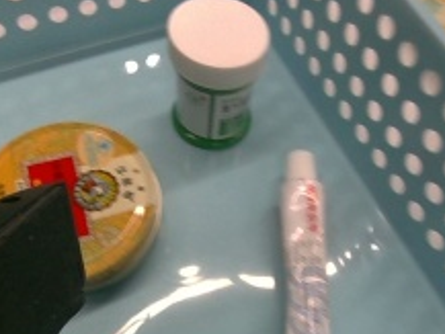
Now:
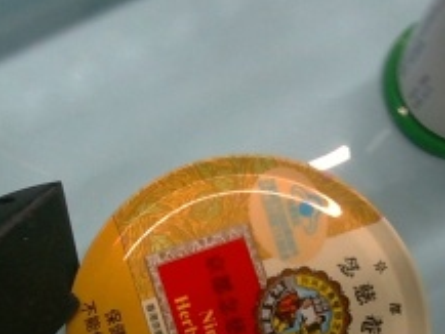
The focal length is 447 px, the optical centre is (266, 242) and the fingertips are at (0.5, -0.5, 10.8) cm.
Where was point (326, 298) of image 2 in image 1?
[108, 183]
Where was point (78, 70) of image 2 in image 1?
[8, 100]
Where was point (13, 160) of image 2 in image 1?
out of view
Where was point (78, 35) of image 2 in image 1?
[12, 84]
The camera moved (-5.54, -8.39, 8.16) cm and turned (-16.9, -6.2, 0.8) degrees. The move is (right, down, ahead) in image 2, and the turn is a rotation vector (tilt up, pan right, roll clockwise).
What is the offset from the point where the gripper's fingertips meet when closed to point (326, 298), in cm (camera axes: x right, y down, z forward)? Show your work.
Match in image 1: (108, 183)
Lens distortion: small
With the camera's turn undone = (108, 183) rotated by (16.9, 6.2, -0.8) degrees = (148, 46)
Parallax in y = 46 - 298 = -252 px
Pixels from centre = 46 - 242 = -196 px
Depth = (focal length · move down - pixels from centre · move ahead) / parallax = (447 · (-8.39) - (-196) · 8.16) / (-252) = (-3750.33 - (-1599.36)) / (-252) = -2150.97 / (-252) = 8.5 cm
Right of the camera = (x - centre x) · depth / focal length = (326 - 266) · 8.5 / 447 = 1.1 cm
Down from the camera = (y - centre y) · depth / focal length = (298 - 242) · 8.5 / 447 = 1.1 cm
Offset = (right, down, depth) - fingertips = (1.1, 1.1, 8.5) - (0.5, -0.5, 10.8) = (0.6, 1.6, -2.3) cm
Between the fingers? maybe
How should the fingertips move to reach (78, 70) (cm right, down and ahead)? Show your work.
Match in image 1: (8, 100)
Lens distortion: small
With the camera's turn undone = (8, 100) rotated by (16.9, 6.2, -0.8) degrees = (34, -47)
Parallax in y = -47 - 70 = -117 px
Pixels from centre = -47 - 242 = -289 px
Depth = (focal length · move down - pixels from centre · move ahead) / parallax = (447 · (-8.39) - (-289) · 8.16) / (-117) = (-3750.33 - (-2358.24)) / (-117) = -1392.09 / (-117) = 11.9 cm
Right of the camera = (x - centre x) · depth / focal length = (78 - 266) · 11.9 / 447 = -5.0 cm
Down from the camera = (y - centre y) · depth / focal length = (70 - 242) · 11.9 / 447 = -4.6 cm
Offset = (right, down, depth) - fingertips = (-5.0, -4.6, 11.9) - (0.5, -0.5, 10.8) = (-5.5, -4.1, 1.1) cm
Between the fingers? no
